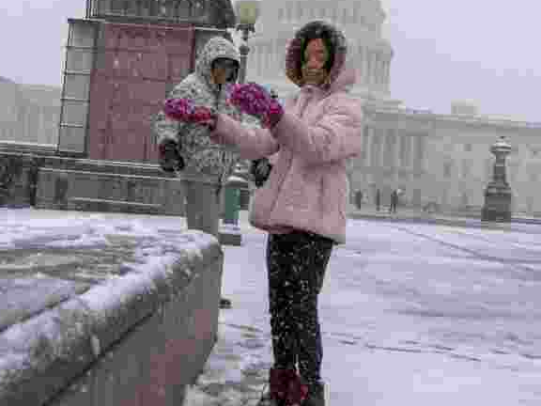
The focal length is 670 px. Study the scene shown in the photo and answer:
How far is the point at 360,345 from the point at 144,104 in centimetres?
1029

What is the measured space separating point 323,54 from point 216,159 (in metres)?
1.39

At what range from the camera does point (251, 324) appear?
12.8 ft

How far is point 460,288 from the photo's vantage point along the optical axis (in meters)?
6.24

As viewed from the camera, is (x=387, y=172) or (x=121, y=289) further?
(x=387, y=172)

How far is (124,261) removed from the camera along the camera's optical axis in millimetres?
1739

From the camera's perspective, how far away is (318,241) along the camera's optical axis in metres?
2.36

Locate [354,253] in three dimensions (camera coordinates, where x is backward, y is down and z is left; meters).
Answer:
(-9.25, 0.69, -1.16)

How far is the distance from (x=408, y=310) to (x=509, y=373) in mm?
1605

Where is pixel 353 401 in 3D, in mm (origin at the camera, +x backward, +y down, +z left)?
(-2696, 786, -331)

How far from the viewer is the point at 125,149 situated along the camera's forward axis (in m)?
13.2

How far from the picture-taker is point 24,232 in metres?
2.37

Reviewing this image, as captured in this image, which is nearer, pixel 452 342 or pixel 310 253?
pixel 310 253

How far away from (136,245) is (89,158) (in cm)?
1165

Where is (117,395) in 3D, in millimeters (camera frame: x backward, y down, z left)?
(-1352, 378, 301)

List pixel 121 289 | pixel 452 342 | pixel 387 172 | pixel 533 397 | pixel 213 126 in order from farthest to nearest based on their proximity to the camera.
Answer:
pixel 387 172, pixel 452 342, pixel 533 397, pixel 213 126, pixel 121 289

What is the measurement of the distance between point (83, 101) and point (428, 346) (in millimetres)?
10942

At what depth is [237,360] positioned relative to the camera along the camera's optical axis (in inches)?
122

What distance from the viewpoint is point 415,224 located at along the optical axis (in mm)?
24739

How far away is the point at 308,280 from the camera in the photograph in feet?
7.77

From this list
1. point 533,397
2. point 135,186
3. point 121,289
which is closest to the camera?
point 121,289

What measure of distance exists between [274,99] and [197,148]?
175 cm

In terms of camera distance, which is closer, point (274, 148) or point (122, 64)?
point (274, 148)
